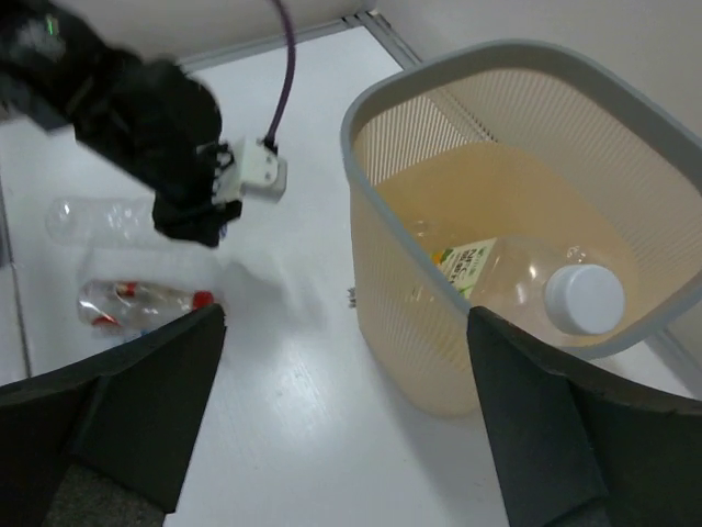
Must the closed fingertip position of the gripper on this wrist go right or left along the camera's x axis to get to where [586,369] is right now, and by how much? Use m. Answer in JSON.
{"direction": "right", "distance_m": 0.054}

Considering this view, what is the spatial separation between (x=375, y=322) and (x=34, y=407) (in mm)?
387

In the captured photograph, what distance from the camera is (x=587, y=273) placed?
23.8cm

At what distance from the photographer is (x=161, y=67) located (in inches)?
12.76

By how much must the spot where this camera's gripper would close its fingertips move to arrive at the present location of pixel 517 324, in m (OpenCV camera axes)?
(0.103, 0.021, 0.119)

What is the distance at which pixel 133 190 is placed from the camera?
643 millimetres

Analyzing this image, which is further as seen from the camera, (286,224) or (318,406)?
(286,224)

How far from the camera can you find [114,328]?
518 millimetres

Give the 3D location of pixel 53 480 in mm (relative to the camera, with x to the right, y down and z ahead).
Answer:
(-48, 34, 66)

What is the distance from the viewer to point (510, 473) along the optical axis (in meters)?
0.100

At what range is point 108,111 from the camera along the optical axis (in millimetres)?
346

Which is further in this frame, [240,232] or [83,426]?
[240,232]

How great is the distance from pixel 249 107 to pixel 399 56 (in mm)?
320

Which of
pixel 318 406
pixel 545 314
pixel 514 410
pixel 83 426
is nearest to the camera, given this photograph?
pixel 83 426

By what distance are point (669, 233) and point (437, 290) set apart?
0.731 feet

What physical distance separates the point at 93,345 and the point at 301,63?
1.984ft

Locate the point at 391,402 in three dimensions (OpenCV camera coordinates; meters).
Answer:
(0.036, 0.167, 0.506)

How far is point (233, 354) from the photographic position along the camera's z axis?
525 millimetres

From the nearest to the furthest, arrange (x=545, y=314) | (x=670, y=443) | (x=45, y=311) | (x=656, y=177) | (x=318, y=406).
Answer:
1. (x=670, y=443)
2. (x=545, y=314)
3. (x=656, y=177)
4. (x=318, y=406)
5. (x=45, y=311)

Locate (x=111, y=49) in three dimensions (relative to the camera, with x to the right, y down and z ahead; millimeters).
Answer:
(-211, -178, 360)

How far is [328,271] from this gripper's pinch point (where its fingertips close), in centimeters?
44.4

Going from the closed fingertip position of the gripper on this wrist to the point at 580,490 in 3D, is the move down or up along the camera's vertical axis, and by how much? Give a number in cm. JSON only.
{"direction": "down", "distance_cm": 1.9}

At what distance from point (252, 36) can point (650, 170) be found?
808 millimetres

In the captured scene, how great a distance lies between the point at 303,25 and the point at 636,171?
30.87 inches

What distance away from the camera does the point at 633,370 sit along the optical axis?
0.543 metres

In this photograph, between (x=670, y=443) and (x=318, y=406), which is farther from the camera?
(x=318, y=406)

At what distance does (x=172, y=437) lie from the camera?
106mm
